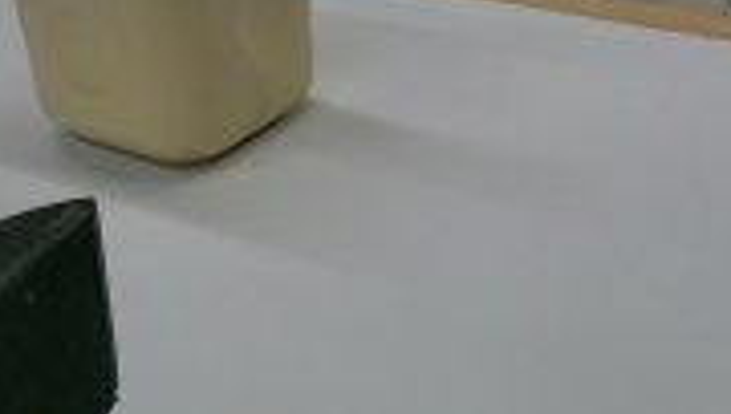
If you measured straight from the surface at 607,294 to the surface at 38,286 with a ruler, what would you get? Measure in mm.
The distance from the surface at 607,294 to the surface at 38,286 is 192 millimetres.
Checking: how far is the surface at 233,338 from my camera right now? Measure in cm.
From the viewpoint of this photo, the surface at 233,338 is 23 centimetres away.
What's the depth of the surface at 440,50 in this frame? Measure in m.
The camera sees the surface at 440,50 at a depth of 0.40 metres.
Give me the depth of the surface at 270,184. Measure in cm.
Looking through the camera, the surface at 270,184 is about 30 centimetres away.
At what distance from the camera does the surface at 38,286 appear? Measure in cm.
From the lens, the surface at 38,286 is about 7 centimetres away.
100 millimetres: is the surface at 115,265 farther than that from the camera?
yes
